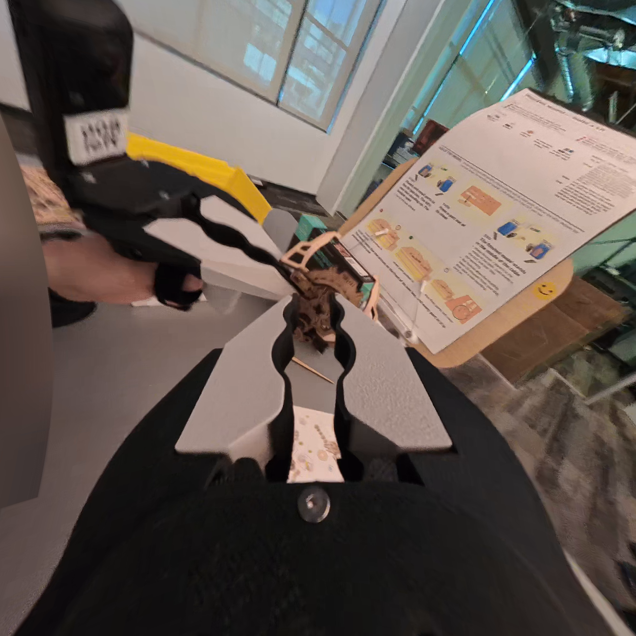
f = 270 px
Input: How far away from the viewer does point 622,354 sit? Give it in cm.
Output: 460
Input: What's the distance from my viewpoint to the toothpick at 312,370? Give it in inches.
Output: 18
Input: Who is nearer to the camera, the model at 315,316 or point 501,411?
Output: model at 315,316
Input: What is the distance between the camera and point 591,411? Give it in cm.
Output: 280
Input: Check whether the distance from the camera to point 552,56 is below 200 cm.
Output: nope
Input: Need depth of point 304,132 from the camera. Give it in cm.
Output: 298
